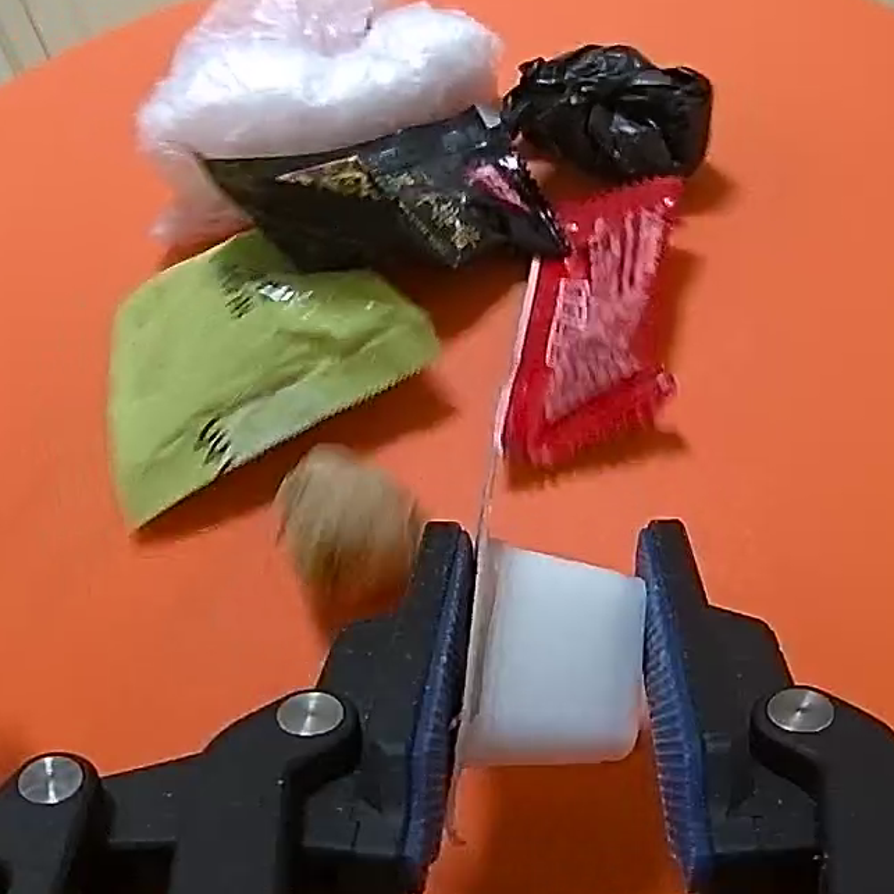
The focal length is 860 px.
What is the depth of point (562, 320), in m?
0.17
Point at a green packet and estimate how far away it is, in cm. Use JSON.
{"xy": [249, 371], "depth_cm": 16.6}
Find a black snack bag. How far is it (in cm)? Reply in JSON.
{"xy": [388, 205], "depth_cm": 17.9}
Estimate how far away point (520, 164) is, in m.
0.20
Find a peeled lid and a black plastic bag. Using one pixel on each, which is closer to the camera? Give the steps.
Peeled lid: pixel (480, 611), depth ~ 10.6 cm
Black plastic bag: pixel (618, 107), depth ~ 20.3 cm
Compare the depths: 10.6 < 20.3
Closer to the camera: peeled lid
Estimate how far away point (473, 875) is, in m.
0.11
